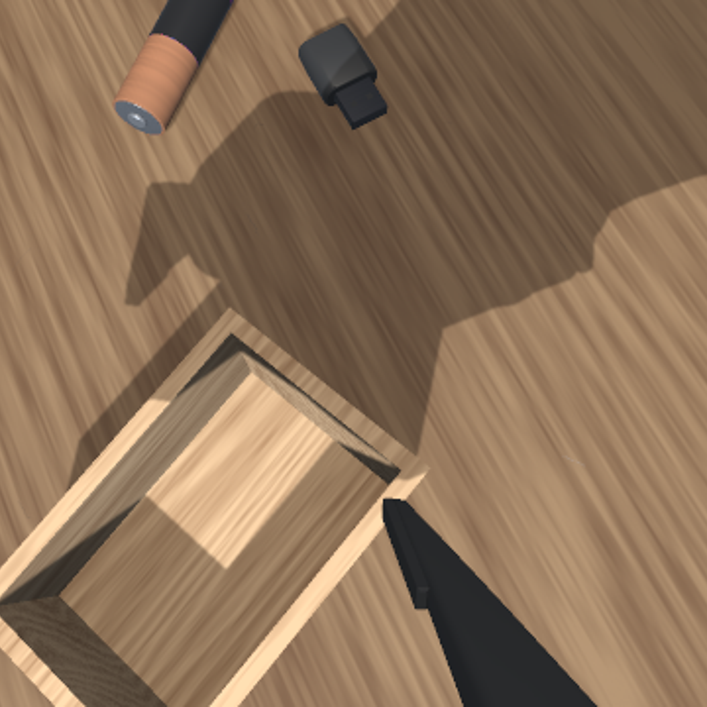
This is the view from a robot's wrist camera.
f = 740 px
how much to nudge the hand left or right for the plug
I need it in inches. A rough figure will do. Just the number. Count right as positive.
2
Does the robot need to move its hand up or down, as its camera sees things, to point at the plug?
up
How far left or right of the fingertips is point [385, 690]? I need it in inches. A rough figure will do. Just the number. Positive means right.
2
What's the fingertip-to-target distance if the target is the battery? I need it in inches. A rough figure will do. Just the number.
6
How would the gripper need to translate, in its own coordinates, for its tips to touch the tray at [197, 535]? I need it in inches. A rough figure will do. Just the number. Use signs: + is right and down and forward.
0, 1, 2
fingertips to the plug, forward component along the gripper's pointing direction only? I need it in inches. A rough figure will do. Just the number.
4
